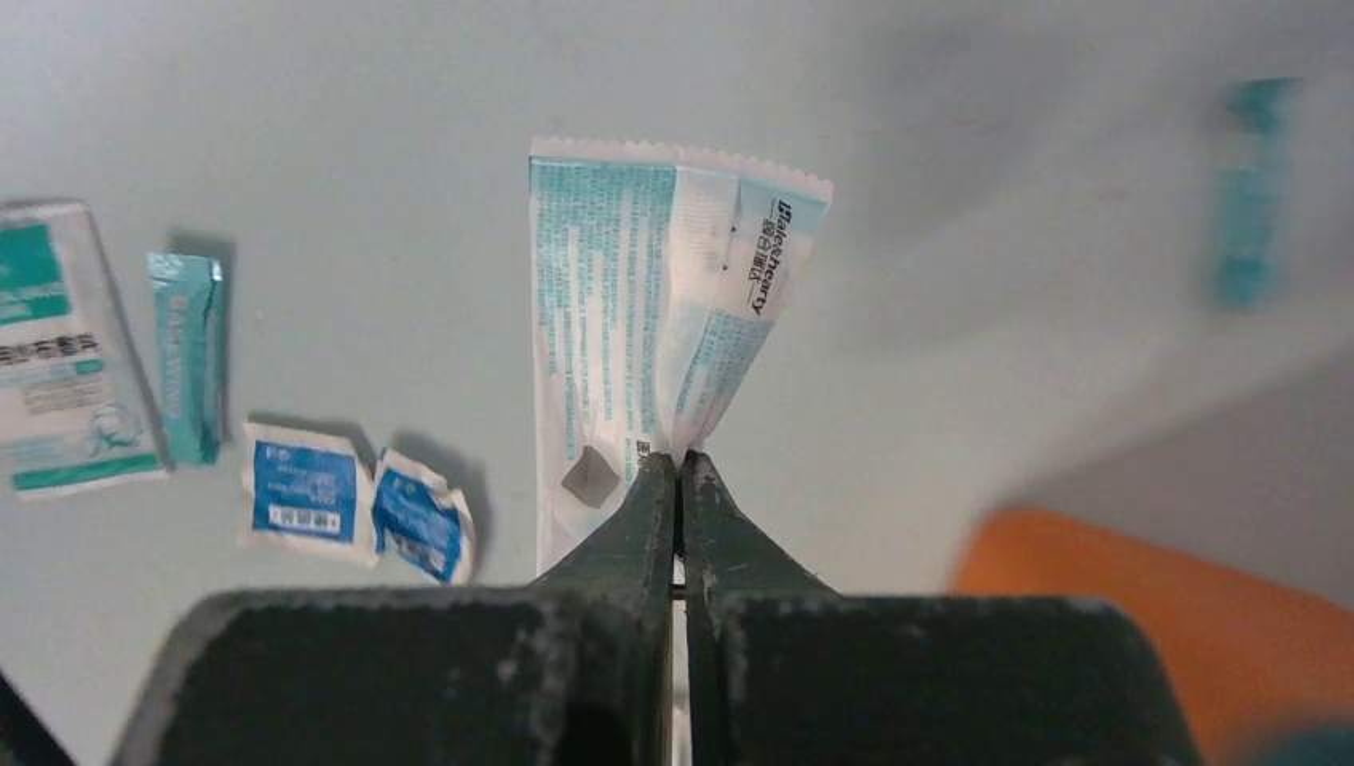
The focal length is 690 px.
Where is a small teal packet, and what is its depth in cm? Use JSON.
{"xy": [186, 275], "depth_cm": 23.6}
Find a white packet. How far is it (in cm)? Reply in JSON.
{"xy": [77, 426], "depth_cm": 24.8}
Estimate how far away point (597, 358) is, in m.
0.14
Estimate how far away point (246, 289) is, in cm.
24.0
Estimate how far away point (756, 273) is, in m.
0.14
